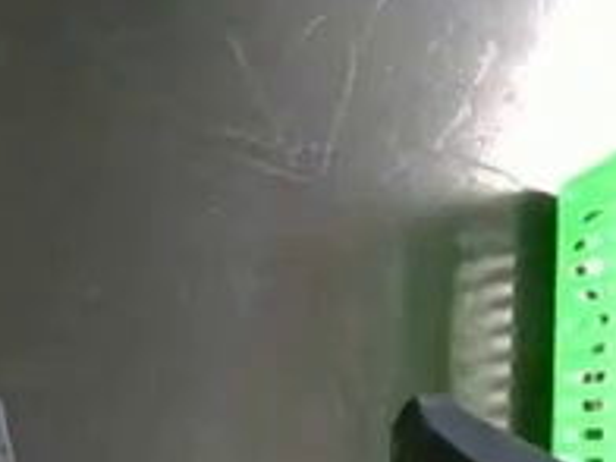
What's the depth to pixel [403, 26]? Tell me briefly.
The distance from the camera to pixel [403, 26] is 26.6 cm.
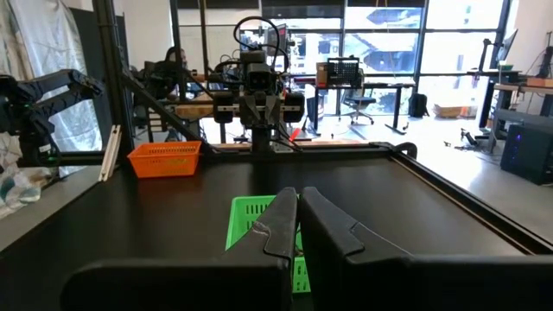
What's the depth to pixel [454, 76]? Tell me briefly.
The distance from the camera to pixel [454, 76] is 363.5 cm.
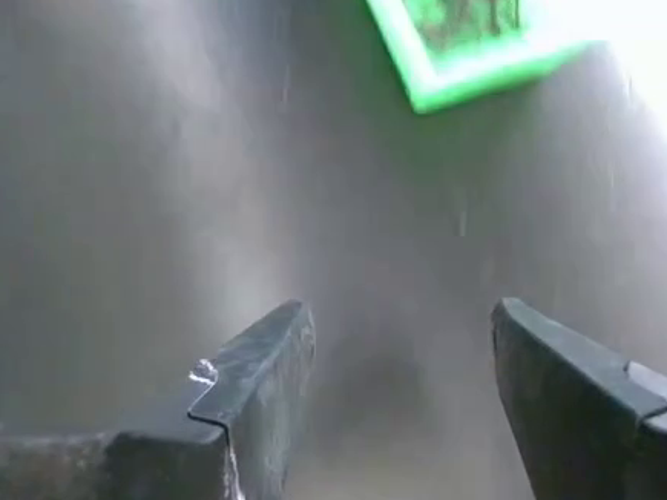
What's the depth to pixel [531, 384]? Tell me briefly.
The distance from the camera to pixel [531, 384] is 8.4 cm.
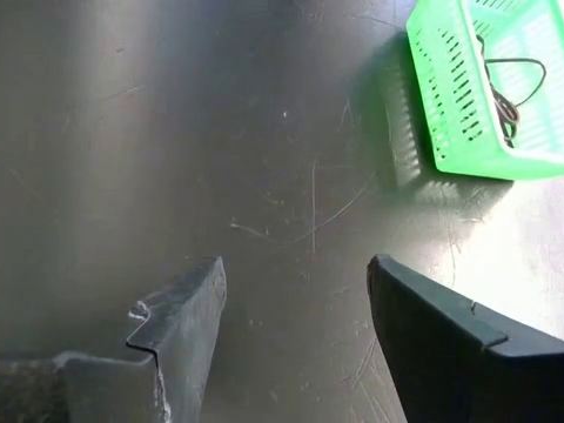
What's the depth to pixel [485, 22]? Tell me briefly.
The distance from the camera to pixel [485, 22] is 30.9 cm.
